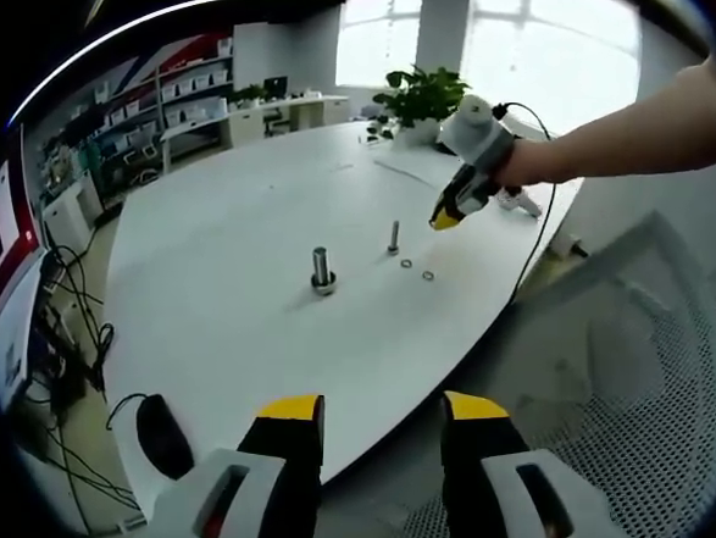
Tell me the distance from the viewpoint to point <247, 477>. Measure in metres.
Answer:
About 0.049m.
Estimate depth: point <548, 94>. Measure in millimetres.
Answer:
About 1668mm.
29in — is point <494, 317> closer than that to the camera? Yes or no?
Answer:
Yes.
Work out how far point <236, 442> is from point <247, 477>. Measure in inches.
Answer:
About 8.8in.
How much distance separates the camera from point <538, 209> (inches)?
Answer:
About 22.0in.
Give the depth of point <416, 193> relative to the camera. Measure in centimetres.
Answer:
About 61.4cm.
